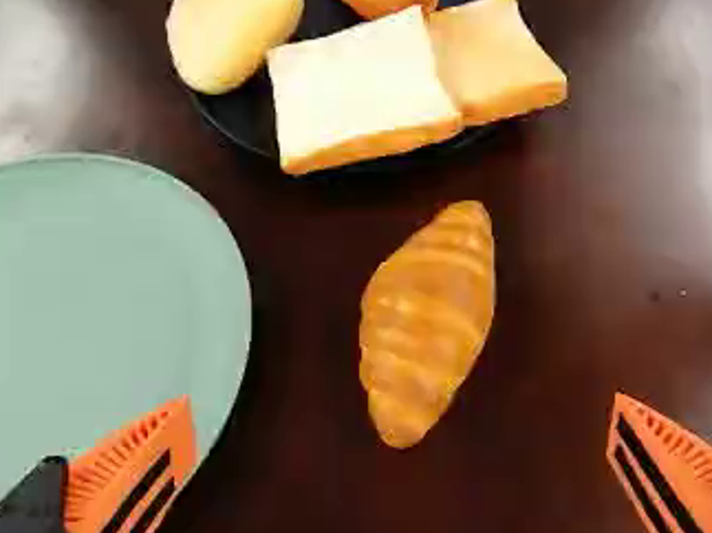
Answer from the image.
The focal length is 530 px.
Operator: Suppose a robot drags the black plate seen at x=241, y=115 a little to the left. Relative to the image, is that away from the centre or toward the centre?
Robot: away from the centre
Operator: Drag the black plate seen at x=241, y=115 horizontally toward the nearest side edge of the frame. Which of its sides is at the back, right or left?
Robot: right
Operator: Suppose someone pokes the green plate seen at x=47, y=298 so it slides right in the picture; does it go away from the centre or toward the centre of the frame?
Robot: toward the centre
Operator: Which vertical edge of the frame is the closest one to the green plate seen at x=47, y=298, left or right?
Robot: left
